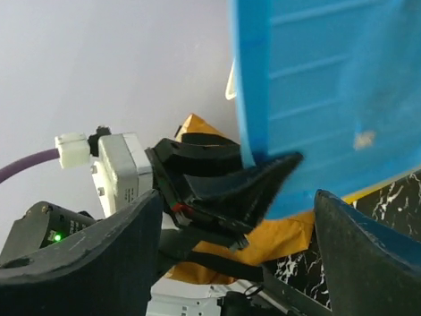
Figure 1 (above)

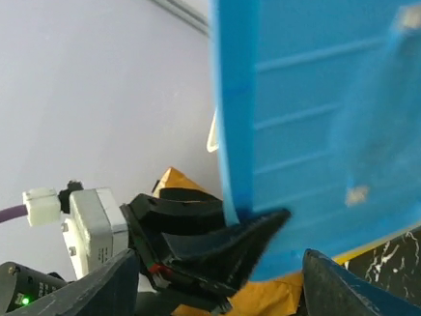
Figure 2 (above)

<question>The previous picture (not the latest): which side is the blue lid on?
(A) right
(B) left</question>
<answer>(A)</answer>
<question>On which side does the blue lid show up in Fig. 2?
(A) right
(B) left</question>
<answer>(A)</answer>
